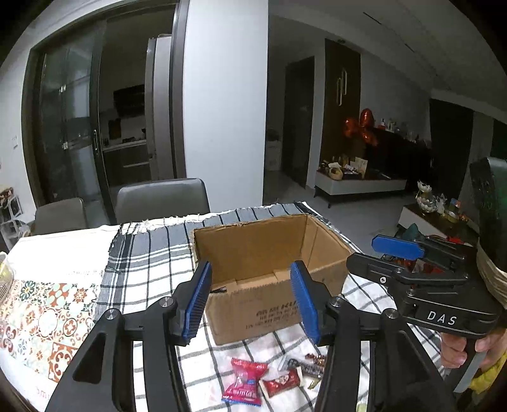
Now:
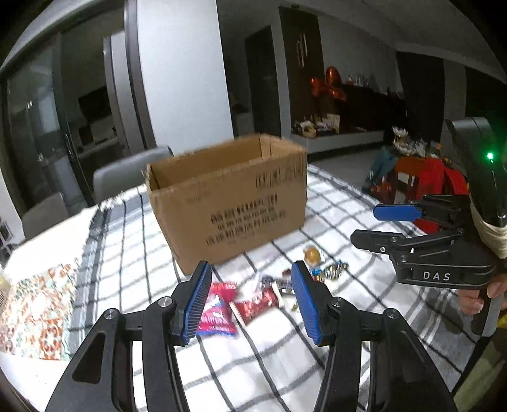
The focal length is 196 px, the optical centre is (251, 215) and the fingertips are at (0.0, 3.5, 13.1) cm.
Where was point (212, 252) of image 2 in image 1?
[247, 332]
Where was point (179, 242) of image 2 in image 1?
[222, 328]
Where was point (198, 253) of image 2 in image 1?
[235, 333]
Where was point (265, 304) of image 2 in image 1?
[289, 384]
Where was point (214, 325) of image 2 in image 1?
[244, 397]
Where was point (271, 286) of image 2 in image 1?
[296, 370]
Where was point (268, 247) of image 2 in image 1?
[296, 329]
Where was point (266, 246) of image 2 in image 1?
[295, 327]
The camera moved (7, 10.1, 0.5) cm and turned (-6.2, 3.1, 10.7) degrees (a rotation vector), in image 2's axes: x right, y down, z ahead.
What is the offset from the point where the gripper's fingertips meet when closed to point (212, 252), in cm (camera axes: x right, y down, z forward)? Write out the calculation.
In image 1: (247, 332)
Lens distortion: too large to triangulate
Depth by eye ≈ 28.8 cm
Right of the camera ≈ -5.9 cm
Down from the camera ≈ 5.5 cm
From the fingertips = (right, down, depth) - fingertips = (-5.9, 5.5, 28.8) - (0.0, 3.5, 13.1) = (-5.9, 2.0, 15.7) cm
Between the fingers? no
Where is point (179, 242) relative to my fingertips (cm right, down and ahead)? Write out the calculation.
In image 1: (222, 328)
Lens distortion: too large to triangulate
Depth by eye ≈ 25.2 cm
Right of the camera ≈ -9.8 cm
Down from the camera ≈ 3.6 cm
From the fingertips = (right, down, depth) - fingertips = (-9.8, 3.6, 25.2) - (0.0, 3.5, 13.1) = (-9.8, 0.1, 12.1) cm
Between the fingers? no
